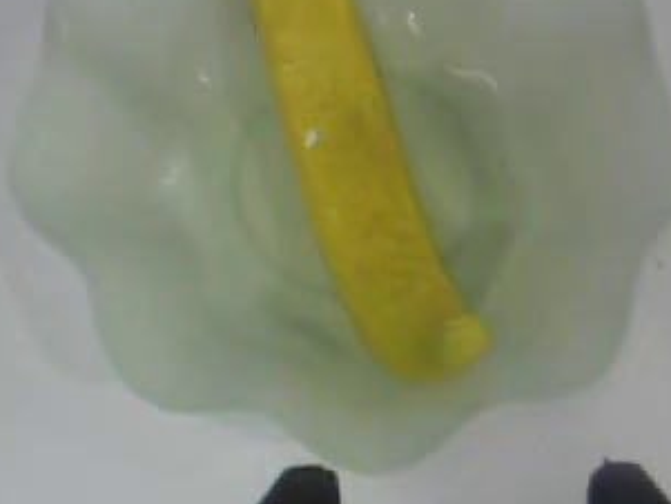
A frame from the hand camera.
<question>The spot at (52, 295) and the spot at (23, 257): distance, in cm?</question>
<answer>approximately 1.8 centimetres</answer>
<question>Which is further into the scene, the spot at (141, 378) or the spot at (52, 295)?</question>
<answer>the spot at (52, 295)</answer>
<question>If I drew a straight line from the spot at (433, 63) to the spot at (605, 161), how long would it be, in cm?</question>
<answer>approximately 7.8 centimetres</answer>
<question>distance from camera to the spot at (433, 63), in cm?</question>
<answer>approximately 42.1 centimetres</answer>
